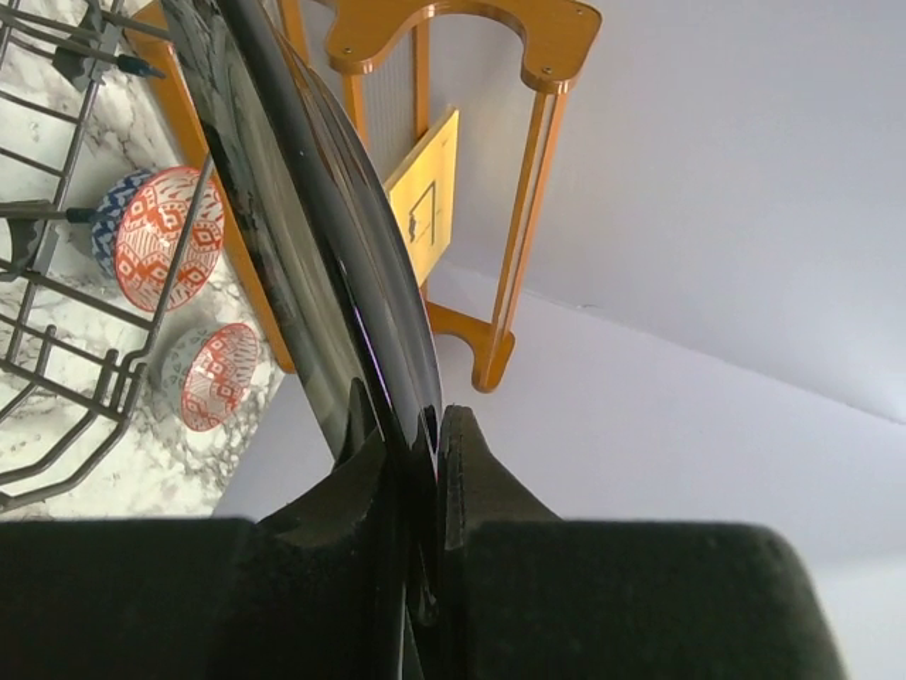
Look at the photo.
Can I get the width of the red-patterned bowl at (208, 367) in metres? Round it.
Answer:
0.12
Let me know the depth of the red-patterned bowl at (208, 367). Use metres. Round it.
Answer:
0.61
